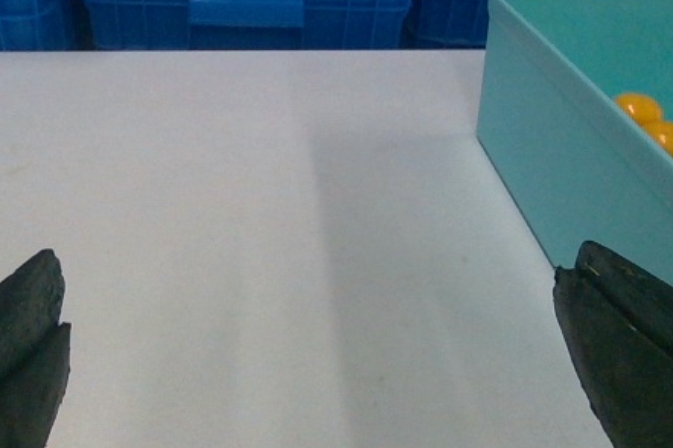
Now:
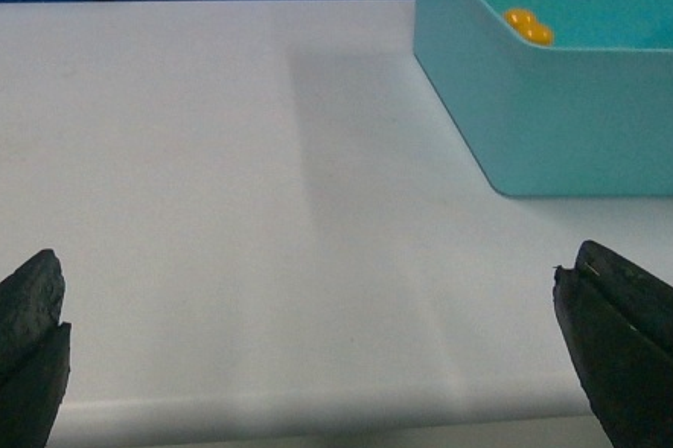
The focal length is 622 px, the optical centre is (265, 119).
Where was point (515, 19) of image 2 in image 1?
[634, 110]
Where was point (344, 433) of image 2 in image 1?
out of view
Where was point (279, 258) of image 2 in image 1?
out of view
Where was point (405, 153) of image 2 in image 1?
[488, 322]
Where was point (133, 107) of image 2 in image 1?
[98, 227]
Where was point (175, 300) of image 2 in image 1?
out of view
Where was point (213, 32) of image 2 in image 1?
[214, 100]
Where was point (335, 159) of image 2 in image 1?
[386, 335]
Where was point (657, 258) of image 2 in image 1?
out of view
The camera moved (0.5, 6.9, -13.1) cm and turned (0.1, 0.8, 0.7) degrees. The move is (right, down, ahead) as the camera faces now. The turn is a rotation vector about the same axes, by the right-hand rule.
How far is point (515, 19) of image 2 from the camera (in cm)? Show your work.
Same point in image 1: (634, 110)
Lens distortion: small
Corrected for the turn = (634, 110) rotated by (-0.1, -0.8, -0.7) degrees = (622, 107)
Parallax in x = 622 − 515 = 107 px
Pixels from centre = 622 − 265 = 357 px
Depth = (focal length × move right − pixels from centre × move ahead) / parallax = (622 × 0.5 − 357 × (-13.1)) / 107 = (311 − (-4676.7)) / 107 = 4987.7 / 107 = 46.6 cm
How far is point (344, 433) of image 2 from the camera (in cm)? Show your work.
Same point in image 1: out of view, so can't triangulate
Depth by eye ≈ 25.0 cm
